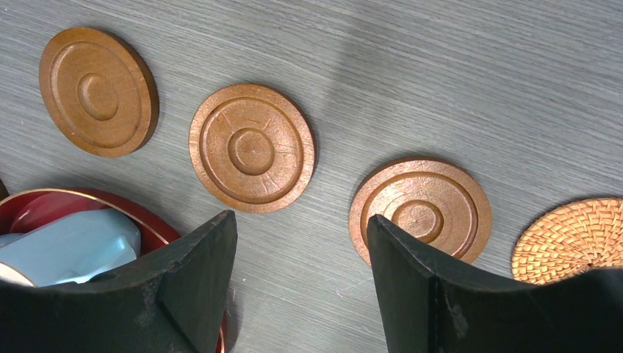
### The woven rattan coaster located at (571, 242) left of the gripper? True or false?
false

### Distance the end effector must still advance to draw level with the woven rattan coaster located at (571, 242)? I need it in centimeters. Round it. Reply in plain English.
Looking down the gripper's axis, the fingertips are behind the woven rattan coaster located at (571, 242) by 4 cm.

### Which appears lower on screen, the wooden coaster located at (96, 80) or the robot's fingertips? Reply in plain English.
In the photo, the robot's fingertips appear lower than the wooden coaster located at (96, 80).

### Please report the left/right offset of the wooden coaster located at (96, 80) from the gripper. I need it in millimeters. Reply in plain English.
The left/right displacement of the wooden coaster located at (96, 80) relative to the tool tip is 178 mm to the left.

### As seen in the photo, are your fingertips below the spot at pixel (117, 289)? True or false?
False.

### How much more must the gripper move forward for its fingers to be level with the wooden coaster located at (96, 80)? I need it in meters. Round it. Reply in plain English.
Along the tool axis, the wooden coaster located at (96, 80) sits beyond the tool tip by 0.16 m.

